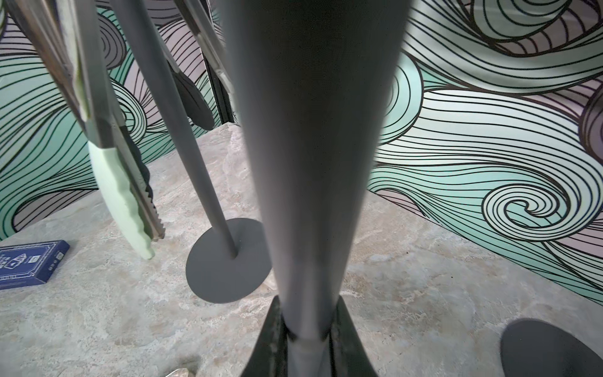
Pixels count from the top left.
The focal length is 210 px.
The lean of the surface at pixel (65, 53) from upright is 20°.
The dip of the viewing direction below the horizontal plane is 45°.
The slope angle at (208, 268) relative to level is 3°.
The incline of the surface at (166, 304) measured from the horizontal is 0°.
